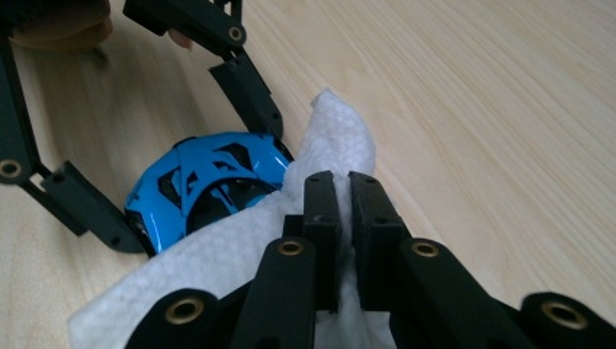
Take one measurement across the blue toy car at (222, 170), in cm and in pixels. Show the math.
True size ~ 6.6 cm
Endpoints: (128, 218), (280, 141)
Apparent size = sqrt((280 - 128)**2 + (218 - 141)**2) = 170 px
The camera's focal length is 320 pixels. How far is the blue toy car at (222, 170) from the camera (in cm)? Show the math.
Depth = focal length * true size / apparent size = 320 * 6.6 / 170 = 12.4 cm
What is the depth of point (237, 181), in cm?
12.6
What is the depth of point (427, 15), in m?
0.243
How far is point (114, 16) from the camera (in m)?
0.198
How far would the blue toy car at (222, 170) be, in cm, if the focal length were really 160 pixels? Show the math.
Depth = focal length * true size / apparent size = 160 * 6.6 / 170 = 6.2 cm
